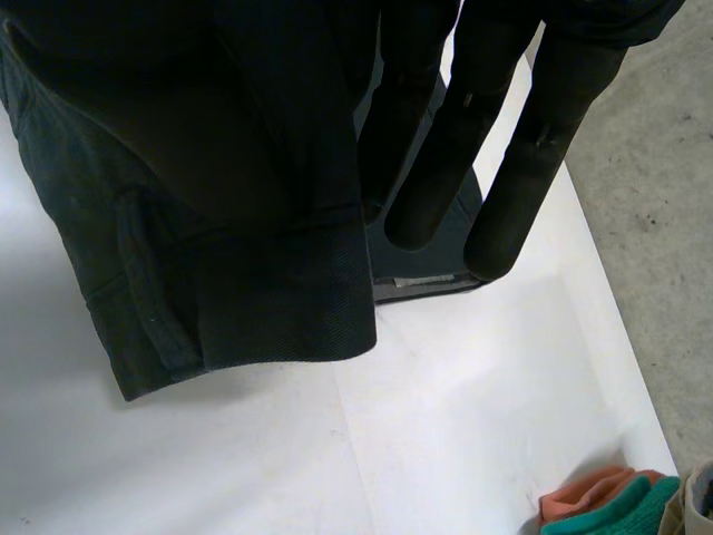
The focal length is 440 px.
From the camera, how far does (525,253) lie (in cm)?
45.4

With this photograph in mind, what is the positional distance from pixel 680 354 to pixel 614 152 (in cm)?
28.8

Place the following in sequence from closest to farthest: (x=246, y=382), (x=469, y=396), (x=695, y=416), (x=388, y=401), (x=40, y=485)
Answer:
(x=40, y=485) → (x=246, y=382) → (x=388, y=401) → (x=469, y=396) → (x=695, y=416)

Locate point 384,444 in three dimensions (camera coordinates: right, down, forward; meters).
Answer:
(0.019, 0.105, 0.256)

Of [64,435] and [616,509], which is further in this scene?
[616,509]

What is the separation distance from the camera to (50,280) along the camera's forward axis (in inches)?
6.63

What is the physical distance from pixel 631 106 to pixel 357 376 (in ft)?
1.90

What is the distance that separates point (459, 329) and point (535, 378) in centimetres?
11.5

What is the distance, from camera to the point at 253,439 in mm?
203

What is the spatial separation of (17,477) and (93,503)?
0.086ft

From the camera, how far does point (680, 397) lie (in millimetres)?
581

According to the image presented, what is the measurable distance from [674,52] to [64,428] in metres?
0.73

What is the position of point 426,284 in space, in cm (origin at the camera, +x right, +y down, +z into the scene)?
(5.3, 1.5, 31.7)

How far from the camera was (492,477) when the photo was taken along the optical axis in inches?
12.42

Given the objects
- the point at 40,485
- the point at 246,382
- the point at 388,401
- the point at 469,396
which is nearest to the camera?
the point at 40,485

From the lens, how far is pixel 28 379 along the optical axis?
6.11 inches

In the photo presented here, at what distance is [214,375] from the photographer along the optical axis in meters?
0.20

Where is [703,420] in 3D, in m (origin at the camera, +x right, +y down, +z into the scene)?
(0.456, 0.204, 0.566)

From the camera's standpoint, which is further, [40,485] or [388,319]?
[388,319]

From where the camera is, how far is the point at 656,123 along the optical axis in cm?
57.5

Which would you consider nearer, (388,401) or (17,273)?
(17,273)

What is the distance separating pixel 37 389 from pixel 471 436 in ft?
0.87

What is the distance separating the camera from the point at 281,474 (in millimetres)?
207
